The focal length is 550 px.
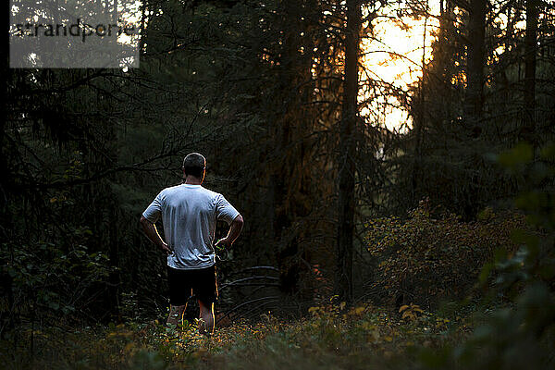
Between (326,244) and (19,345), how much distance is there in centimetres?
968

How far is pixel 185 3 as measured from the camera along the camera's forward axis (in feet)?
39.6

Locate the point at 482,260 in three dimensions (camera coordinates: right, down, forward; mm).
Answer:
(3513, 1292, 9430)

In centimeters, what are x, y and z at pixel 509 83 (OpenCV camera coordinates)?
(625, -273, 1483)

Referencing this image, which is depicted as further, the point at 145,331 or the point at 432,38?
the point at 432,38

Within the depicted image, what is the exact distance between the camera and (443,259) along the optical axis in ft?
31.9

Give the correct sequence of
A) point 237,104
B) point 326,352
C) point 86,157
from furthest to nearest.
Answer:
point 237,104, point 86,157, point 326,352

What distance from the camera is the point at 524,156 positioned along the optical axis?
2041mm

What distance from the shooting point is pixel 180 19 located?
11898mm

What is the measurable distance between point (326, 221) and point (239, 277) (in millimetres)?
6118

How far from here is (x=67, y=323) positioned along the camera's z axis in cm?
823

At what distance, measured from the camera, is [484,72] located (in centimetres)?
1500

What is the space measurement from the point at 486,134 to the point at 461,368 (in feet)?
33.2

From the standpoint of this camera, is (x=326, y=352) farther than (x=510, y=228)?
No

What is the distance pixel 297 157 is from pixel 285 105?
6.62ft

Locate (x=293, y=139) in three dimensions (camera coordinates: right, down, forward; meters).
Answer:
(0.44, -1.25, 15.05)

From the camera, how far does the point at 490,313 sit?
646 centimetres

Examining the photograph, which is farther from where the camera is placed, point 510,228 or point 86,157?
point 86,157

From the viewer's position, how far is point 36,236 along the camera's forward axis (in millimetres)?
7516

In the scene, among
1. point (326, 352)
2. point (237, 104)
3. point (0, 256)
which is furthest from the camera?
point (237, 104)

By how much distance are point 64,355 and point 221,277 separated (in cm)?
995

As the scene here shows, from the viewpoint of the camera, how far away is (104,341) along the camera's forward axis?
5668mm

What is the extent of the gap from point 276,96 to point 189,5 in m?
3.06
